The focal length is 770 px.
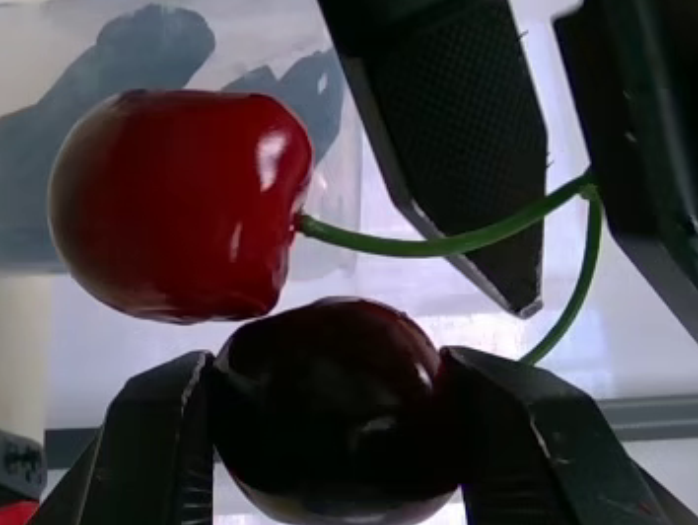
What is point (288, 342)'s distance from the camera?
0.093 m

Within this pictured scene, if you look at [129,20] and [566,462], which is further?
[129,20]

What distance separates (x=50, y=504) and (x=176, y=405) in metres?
0.017

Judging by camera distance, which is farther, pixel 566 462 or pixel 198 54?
pixel 198 54

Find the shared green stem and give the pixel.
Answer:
(460, 243)

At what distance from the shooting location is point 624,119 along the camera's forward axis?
80 millimetres

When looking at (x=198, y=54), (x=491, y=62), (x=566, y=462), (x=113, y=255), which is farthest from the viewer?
(x=198, y=54)

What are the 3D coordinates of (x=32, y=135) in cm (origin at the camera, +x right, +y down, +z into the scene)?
(-16.1, -6.4, 38.3)

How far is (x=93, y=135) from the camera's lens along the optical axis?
0.305ft

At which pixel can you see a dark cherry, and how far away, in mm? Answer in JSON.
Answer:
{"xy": [332, 417], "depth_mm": 88}

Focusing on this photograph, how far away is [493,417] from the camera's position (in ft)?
0.278

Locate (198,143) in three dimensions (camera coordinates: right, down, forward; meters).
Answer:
(-0.018, -0.014, 0.091)

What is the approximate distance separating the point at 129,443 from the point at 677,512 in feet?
0.159

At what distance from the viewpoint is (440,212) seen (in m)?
0.136

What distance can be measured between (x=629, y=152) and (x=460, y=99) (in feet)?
0.184

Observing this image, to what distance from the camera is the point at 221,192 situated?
0.297 feet

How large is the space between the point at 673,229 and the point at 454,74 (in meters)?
0.061

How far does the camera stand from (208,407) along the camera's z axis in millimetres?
95

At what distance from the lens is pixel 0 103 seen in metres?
0.382
